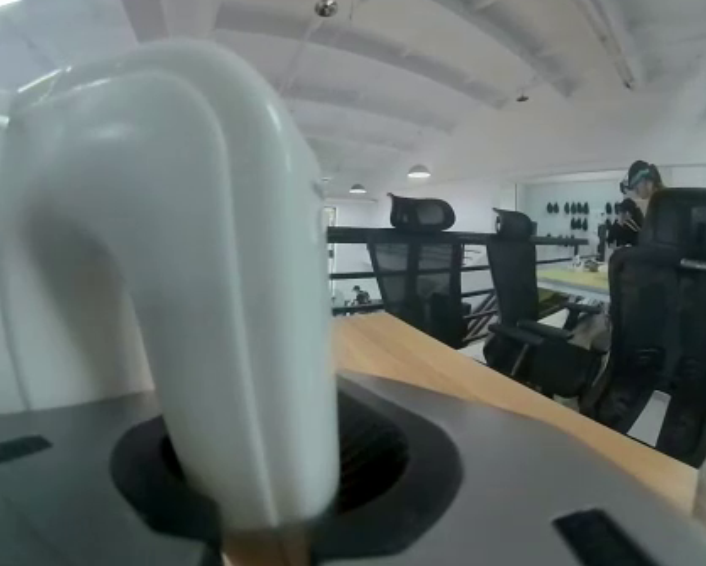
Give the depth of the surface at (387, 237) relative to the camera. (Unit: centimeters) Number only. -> 101.7
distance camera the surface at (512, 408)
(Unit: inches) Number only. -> 16.1
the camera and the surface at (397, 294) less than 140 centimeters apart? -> Yes.
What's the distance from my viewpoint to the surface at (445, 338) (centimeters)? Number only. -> 114.5
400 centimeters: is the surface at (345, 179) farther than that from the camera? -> Yes.
